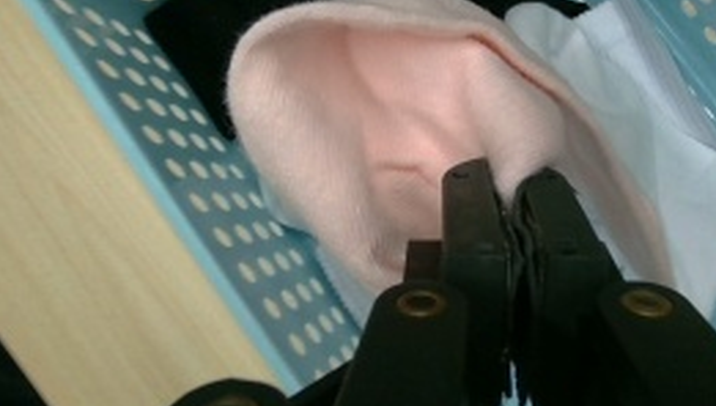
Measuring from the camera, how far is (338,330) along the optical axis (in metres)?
0.25

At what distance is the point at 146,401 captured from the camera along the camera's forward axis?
0.30 m

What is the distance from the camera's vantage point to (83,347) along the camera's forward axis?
304mm

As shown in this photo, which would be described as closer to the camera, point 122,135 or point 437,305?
point 437,305

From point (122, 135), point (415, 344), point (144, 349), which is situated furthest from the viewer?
point (144, 349)

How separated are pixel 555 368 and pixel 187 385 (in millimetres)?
246

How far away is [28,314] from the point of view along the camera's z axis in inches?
12.22

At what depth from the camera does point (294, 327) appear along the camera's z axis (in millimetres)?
218

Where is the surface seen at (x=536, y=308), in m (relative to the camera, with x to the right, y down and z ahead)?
(0.024, 0.014, 0.078)

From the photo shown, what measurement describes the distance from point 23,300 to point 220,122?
13.1 centimetres

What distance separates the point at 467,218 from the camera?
0.296ft

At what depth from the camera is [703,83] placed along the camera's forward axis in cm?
24.0

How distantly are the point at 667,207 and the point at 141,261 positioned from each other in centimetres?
23.7

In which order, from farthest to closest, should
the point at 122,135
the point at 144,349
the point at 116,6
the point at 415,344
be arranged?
the point at 144,349 → the point at 116,6 → the point at 122,135 → the point at 415,344

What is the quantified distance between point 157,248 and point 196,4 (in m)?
0.12

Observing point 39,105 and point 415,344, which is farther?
point 39,105

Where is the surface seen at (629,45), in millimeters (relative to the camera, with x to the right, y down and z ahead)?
(113, -66, 233)

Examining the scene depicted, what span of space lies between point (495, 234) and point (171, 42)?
23.7 centimetres

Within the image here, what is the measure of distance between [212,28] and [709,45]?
0.22 metres

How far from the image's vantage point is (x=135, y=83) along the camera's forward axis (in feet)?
0.78

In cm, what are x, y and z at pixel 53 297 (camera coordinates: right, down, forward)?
(-14.2, 4.4, 30.8)

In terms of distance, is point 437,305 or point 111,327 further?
point 111,327

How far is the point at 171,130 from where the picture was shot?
0.24 m
